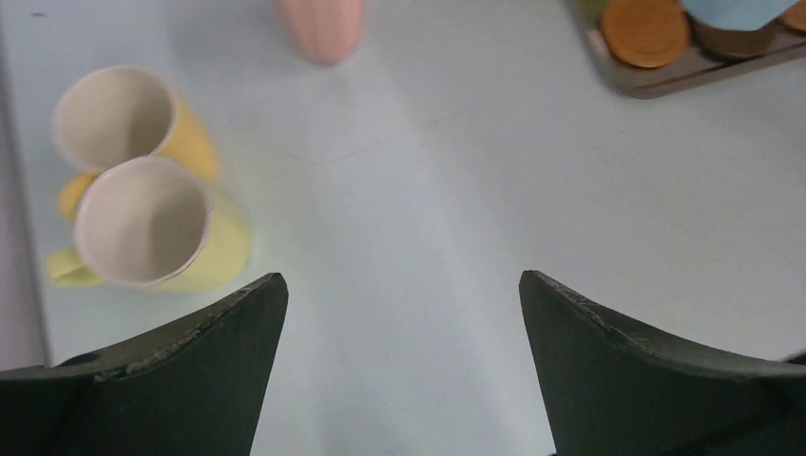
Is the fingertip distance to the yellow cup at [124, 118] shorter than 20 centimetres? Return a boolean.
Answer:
false
